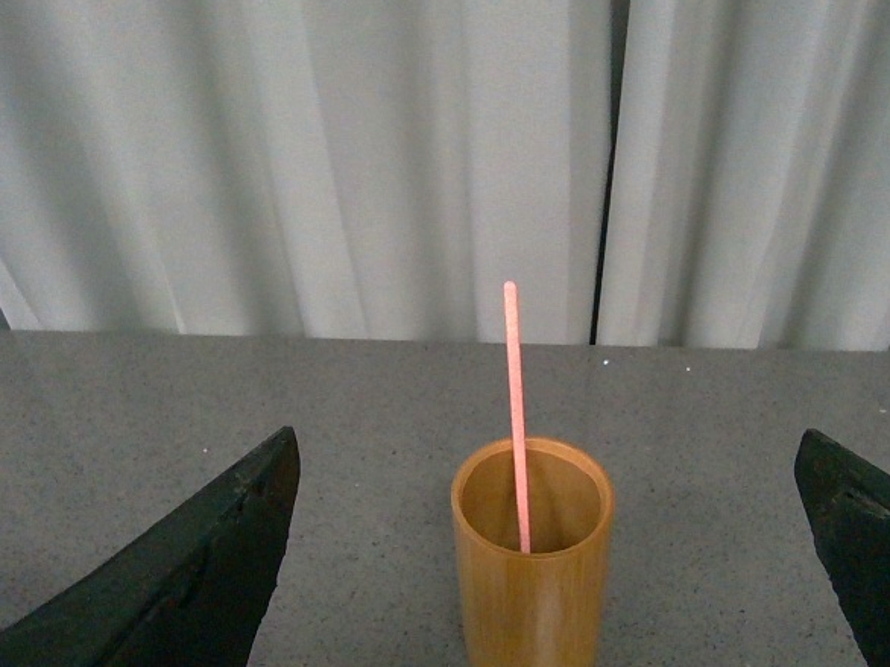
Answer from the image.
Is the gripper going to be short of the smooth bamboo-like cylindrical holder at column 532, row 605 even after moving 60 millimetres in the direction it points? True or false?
True
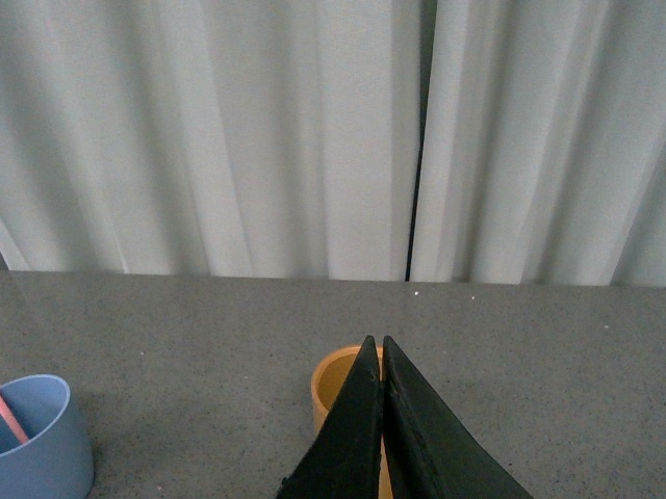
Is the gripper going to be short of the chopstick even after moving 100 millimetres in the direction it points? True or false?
True
